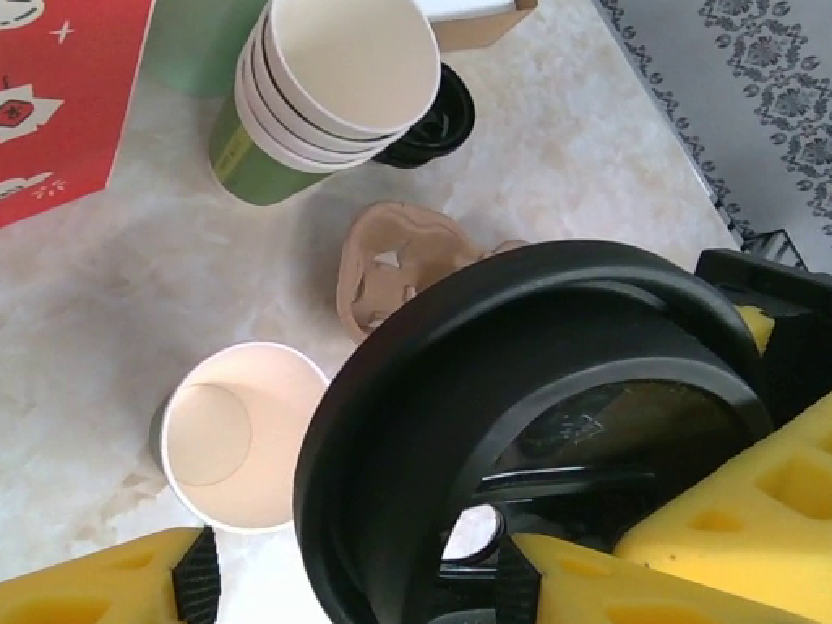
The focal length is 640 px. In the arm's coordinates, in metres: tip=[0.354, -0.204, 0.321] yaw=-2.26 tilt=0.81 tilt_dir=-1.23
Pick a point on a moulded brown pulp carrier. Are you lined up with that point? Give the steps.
Moulded brown pulp carrier: pixel (407, 260)
Spot straight below the gripper: (359, 562)
Offset right in the picture: about 0.199 m
Offset up in the picture: about 0.163 m
Picture right, in the arm's axes = (cos(yaw), sin(yaw)) = (cos(-2.26), sin(-2.26)) = (-0.636, -0.772)
Picture up, in the arm's axes = (-sin(yaw), cos(yaw)) = (0.772, -0.636)
Move = offset right * picture right + offset up * picture up = 0.199 * (-0.636, -0.772) + 0.163 * (0.772, -0.636) = (-0.001, -0.257) m
Target = tip + move = (0.354, -0.204) + (-0.001, -0.257) = (0.353, -0.461) m
Distance to move = sqrt((-0.001)^2 + (-0.257)^2) = 0.257 m
Lined up (within 0.02 m)? 0.257 >= 0.02, so no
